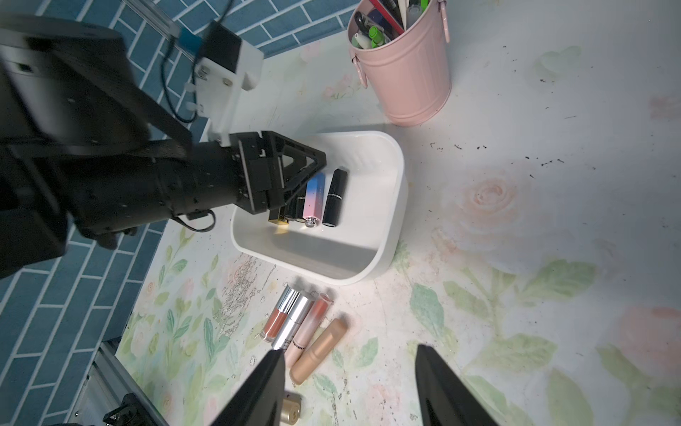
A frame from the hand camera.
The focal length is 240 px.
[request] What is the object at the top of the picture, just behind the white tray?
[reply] A pink bucket holding pen-like items
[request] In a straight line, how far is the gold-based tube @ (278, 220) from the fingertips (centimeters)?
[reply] 30.7 cm
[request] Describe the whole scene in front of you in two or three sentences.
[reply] A white tray holding several lipstick-like tubes sits on a pale surface printed with roses and leaves, and a black robot gripper is reaching over it. More tubes lie in a group beside the tray, and a pink bucket of pens or similar items stands behind it. Blue brick-patterned tiling runs along the left side, and the dark fingers of your own gripper show at the bottom edge.
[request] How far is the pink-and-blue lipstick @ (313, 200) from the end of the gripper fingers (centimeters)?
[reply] 26.9 cm
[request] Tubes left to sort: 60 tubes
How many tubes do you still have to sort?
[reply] I have 60 tubes left to sort.
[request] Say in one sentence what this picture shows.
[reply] A black robot gripper reaches into a white tray of cosmetic tubes on a floral-patterned surface, with more tubes lying beside the tray.
